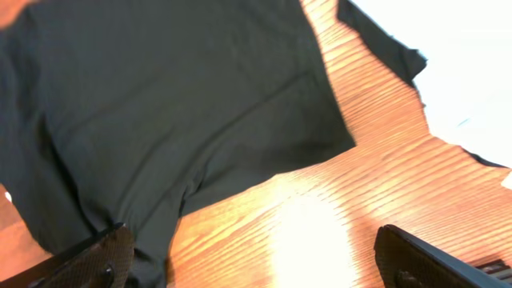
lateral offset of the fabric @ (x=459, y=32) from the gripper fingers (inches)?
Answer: 9.3 inches right
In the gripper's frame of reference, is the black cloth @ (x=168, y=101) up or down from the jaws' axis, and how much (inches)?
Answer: 1.3 inches down
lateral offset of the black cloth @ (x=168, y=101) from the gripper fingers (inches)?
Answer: 5.1 inches left
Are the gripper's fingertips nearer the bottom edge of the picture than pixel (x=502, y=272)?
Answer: no
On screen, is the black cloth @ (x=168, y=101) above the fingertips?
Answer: yes
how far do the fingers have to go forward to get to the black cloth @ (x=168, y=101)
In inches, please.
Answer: 12.1 inches
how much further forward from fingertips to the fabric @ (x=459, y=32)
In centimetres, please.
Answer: 25.1 centimetres
